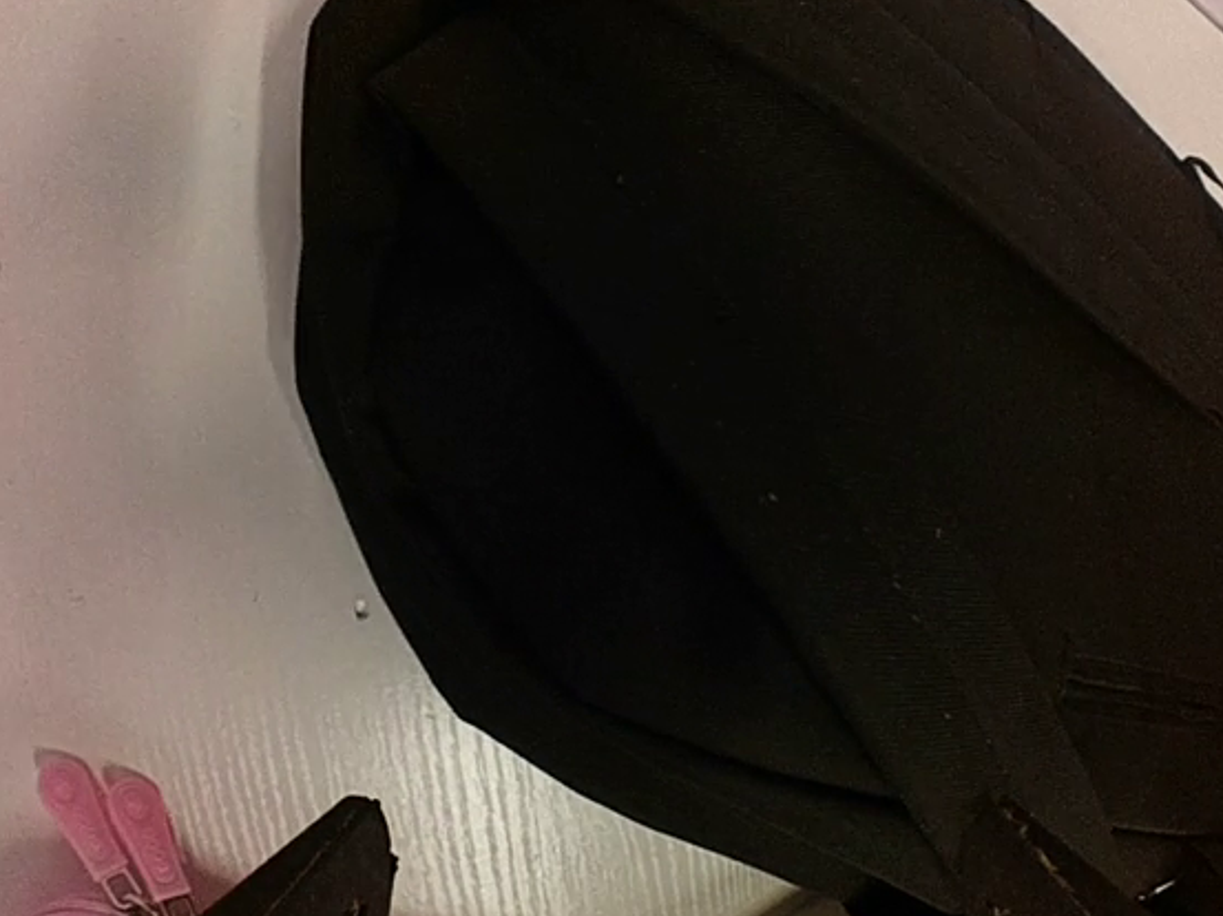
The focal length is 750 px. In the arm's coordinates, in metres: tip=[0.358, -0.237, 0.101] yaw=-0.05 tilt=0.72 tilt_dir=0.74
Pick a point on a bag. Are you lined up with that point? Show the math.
Bag: pixel (896, 381)
Going straight down, the gripper lands at: (481, 682)
Offset right in the picture ≈ 0.078 m
Offset up in the picture ≈ 0.072 m
Picture right, in the arm's axes = (cos(yaw), sin(yaw)) = (cos(-0.05), sin(-0.05)) = (0.999, -0.050)
Picture up, in the arm's axes = (-sin(yaw), cos(yaw)) = (0.050, 0.999)
Move = offset right × picture right + offset up × picture up = 0.078 × (0.999, -0.050) + 0.072 × (0.050, 0.999) = (0.082, 0.068) m
New position = tip + move = (0.358, -0.237) + (0.082, 0.068) = (0.440, -0.169) m
Length of the move = √(0.082² + 0.068²) = 0.107 m
Lined up (within 0.02 m)? 0.107 ≥ 0.02, so no
